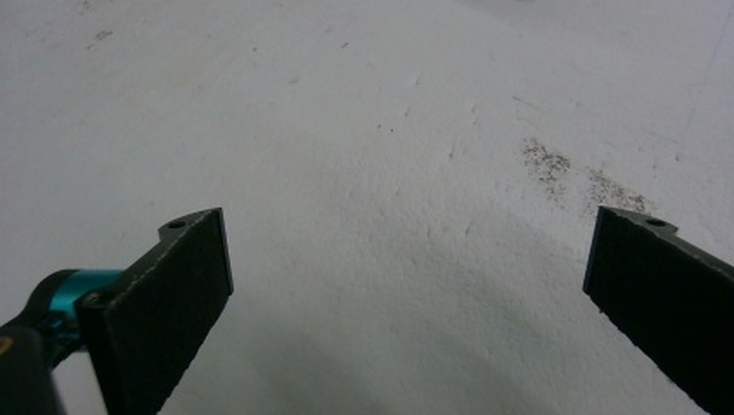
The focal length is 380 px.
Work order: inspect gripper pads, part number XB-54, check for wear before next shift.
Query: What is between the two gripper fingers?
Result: Only the bare, pale surface is between the gripper fingers.
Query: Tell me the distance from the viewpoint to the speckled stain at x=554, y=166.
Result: about 5.8 inches
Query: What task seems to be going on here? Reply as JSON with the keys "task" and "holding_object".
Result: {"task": "unclear; the gripper is open over a surface", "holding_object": false}
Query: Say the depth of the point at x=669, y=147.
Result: about 5.9 inches
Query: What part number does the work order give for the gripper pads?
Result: XB-54
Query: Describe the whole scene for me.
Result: The view looks past two dark gripper fingers toward a pale, slightly textured surface. The surface has some dark speckled marks toward the right and a few faint scuffs elsewhere. A shiny teal part shows by the finger on the left.
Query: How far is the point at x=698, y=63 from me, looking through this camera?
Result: about 6.7 inches
